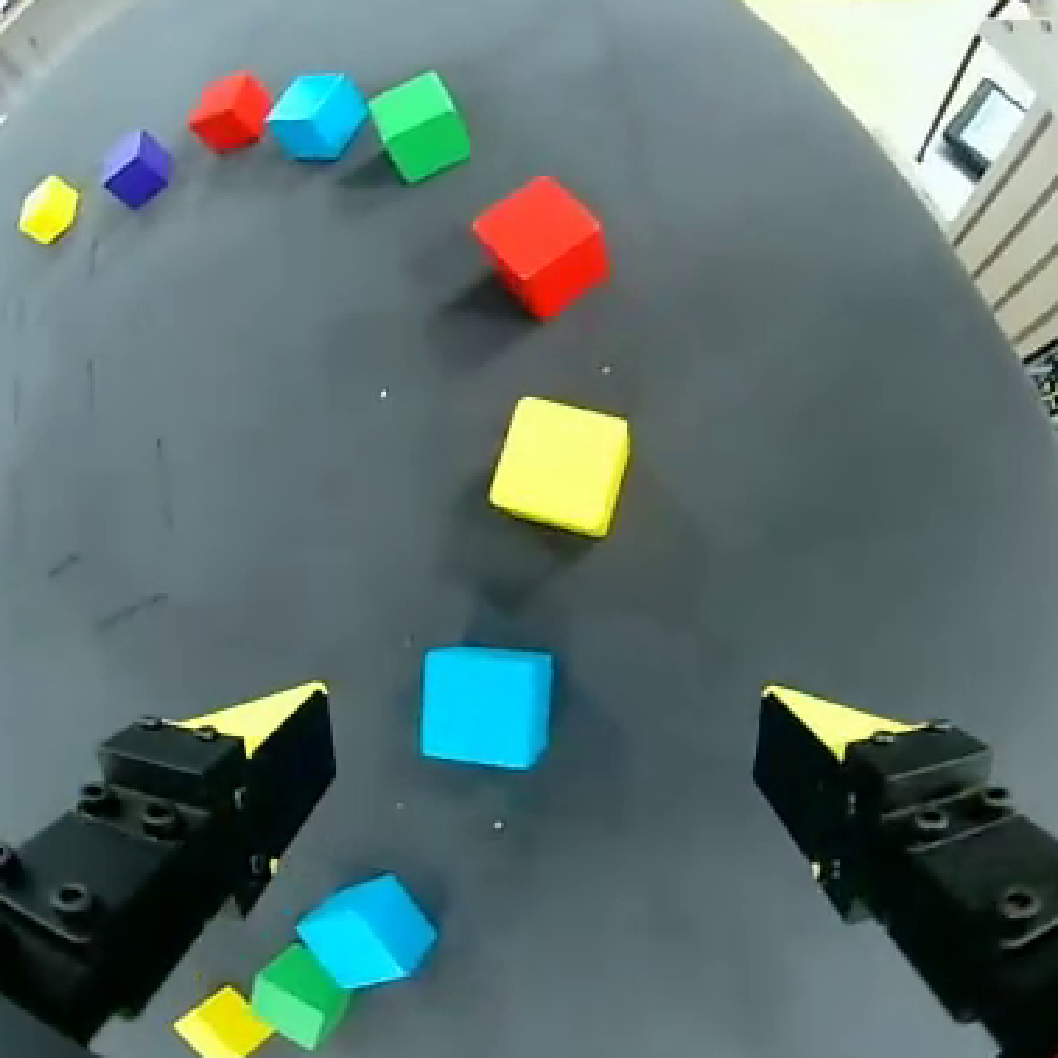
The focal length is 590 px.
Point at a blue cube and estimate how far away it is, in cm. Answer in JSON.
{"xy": [320, 110], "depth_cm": 20.2}
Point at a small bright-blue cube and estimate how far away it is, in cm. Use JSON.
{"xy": [488, 698], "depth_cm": 14.7}
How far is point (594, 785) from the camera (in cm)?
16.3
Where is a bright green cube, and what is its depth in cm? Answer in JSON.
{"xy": [418, 124], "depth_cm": 18.8}
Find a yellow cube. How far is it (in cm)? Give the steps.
Position in the image: (561, 466)
Edges: (503, 450), (619, 480)
Apparent span = √((619 − 503)² + (480 − 450)²) = 120 px
Actual span ≈ 3.2 cm
Distance = focal length × actual span ÷ apparent span = 590 × 3.2 ÷ 120 = 15.7 cm
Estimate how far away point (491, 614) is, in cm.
17.9
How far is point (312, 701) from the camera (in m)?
0.099
